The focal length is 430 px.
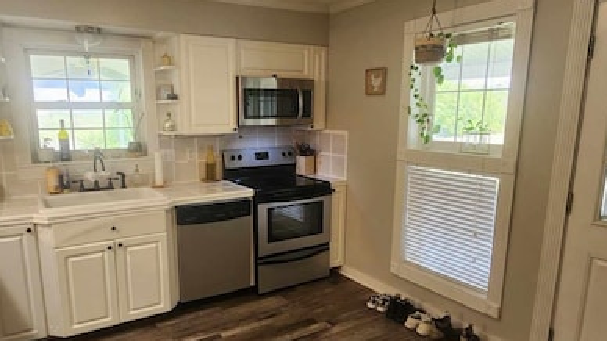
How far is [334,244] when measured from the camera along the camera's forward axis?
3.85 meters

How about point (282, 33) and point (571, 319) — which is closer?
point (571, 319)

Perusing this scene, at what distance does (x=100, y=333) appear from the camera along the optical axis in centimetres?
272

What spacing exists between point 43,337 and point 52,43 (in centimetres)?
202

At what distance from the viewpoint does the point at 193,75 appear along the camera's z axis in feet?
10.6

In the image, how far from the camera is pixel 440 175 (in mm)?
3029

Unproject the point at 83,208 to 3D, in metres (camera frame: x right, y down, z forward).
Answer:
(-1.39, 0.24, 2.54)

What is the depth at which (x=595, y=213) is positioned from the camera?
7.54 ft

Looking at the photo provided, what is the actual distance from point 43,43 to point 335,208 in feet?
8.55

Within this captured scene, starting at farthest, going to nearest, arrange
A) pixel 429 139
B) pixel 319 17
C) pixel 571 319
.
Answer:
pixel 319 17, pixel 429 139, pixel 571 319

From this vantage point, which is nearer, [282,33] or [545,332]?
[545,332]

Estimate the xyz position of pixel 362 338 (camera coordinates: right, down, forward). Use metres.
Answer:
(0.38, 1.13, 2.82)

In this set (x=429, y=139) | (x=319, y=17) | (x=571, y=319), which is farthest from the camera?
(x=319, y=17)

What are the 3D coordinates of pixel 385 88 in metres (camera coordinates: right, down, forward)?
(0.60, -0.61, 3.36)

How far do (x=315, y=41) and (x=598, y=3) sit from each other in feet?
6.80

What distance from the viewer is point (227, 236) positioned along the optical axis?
317 centimetres

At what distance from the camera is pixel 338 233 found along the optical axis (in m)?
3.85

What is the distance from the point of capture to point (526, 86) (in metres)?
2.53

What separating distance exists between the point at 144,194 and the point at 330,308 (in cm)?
165

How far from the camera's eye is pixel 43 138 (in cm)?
299

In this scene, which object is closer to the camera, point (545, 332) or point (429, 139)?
point (545, 332)

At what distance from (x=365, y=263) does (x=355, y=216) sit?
1.35 feet

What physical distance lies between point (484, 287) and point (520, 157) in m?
0.86
